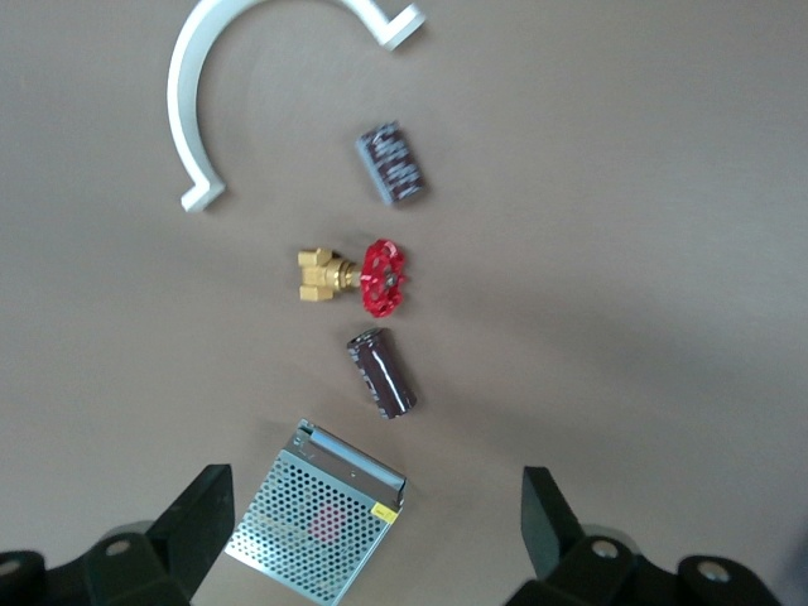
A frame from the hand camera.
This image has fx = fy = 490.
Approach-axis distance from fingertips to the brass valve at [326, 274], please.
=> approximately 17.9 cm
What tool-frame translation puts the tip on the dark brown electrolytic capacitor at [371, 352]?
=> left by 1.6 cm, then up by 1.4 cm, then forward by 18.8 cm
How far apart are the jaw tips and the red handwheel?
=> approximately 17.6 cm
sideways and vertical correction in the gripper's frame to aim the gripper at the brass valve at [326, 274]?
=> left by 4.6 cm, then up by 7.0 cm
